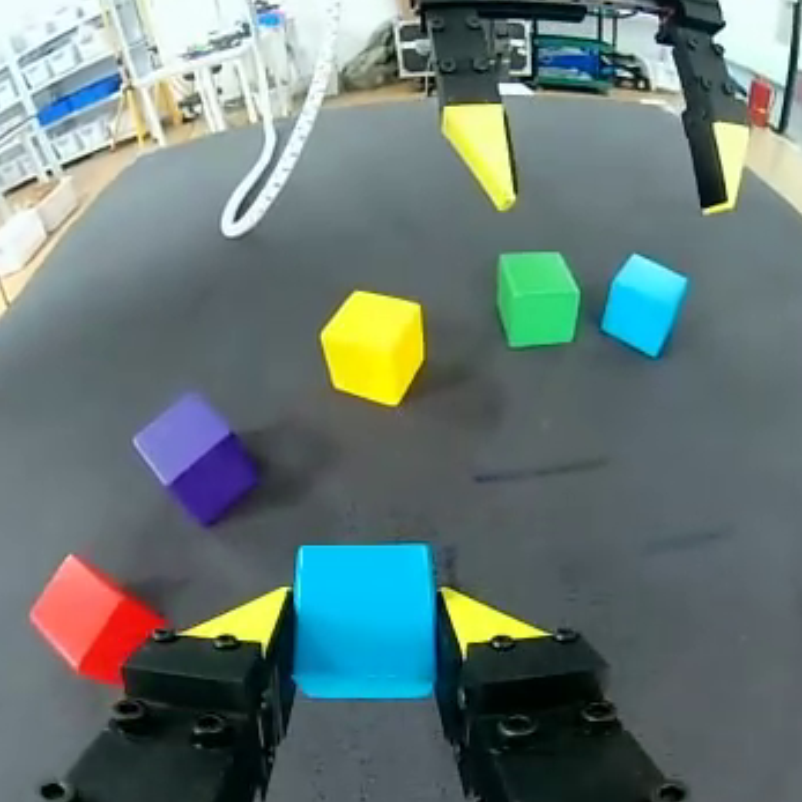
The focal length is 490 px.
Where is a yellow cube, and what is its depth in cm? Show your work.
Position in the image: (375, 331)
Edges: (355, 395), (388, 296)
Size in the image = sqrt((388 - 355)^2 + (395 - 296)^2) = 104 px
True size: about 4.2 cm
Depth = focal length * true size / size in the image = 490 * 4.2 / 104 = 19.8 cm
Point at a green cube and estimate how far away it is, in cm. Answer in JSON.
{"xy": [535, 283], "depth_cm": 19.2}
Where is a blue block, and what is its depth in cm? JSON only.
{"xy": [364, 597], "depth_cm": 9.6}
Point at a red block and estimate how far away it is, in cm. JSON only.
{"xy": [82, 613], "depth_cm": 12.1}
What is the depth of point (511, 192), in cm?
14.9
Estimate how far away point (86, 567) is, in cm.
13.2
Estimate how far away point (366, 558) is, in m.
0.102
